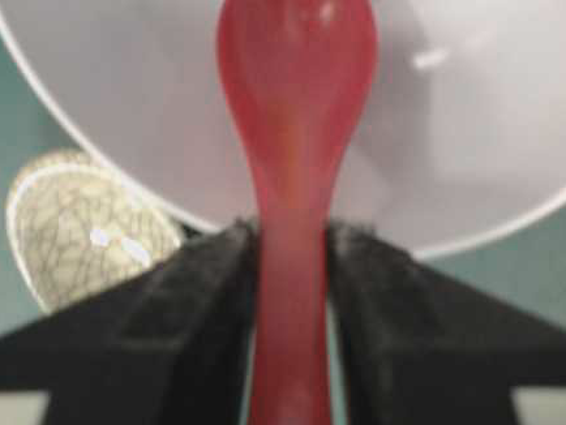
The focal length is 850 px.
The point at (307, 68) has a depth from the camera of eighteen centimetres.
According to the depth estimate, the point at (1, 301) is thirty-four centimetres from the camera.
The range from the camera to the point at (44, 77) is nineteen centimetres.
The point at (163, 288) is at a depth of eleven centimetres.
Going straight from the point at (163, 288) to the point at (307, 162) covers six centimetres.
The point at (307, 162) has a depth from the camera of seventeen centimetres.
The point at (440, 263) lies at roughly twenty-seven centimetres from the camera.
